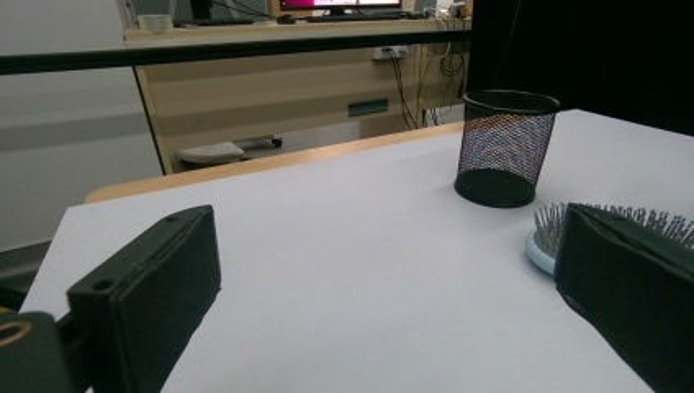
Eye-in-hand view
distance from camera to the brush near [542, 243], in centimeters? The camera is 28.1 centimeters from the brush near [542, 243].
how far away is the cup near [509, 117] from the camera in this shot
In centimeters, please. 30.9 centimeters.
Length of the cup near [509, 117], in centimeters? Around 12.5 centimeters, longest side.
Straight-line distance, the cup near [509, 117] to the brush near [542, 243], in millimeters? It comes to 111 millimeters.
